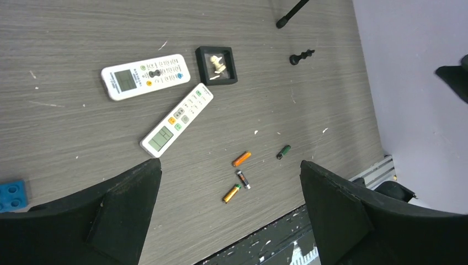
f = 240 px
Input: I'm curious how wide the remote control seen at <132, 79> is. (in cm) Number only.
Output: 4.9
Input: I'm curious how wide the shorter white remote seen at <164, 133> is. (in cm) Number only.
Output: 3.6
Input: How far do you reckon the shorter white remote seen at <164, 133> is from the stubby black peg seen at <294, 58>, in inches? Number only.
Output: 14.7
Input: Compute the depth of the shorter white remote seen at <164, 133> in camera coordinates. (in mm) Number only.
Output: 374
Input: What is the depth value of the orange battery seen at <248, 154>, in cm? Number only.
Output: 47.2
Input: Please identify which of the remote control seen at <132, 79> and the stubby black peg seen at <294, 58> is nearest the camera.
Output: remote control
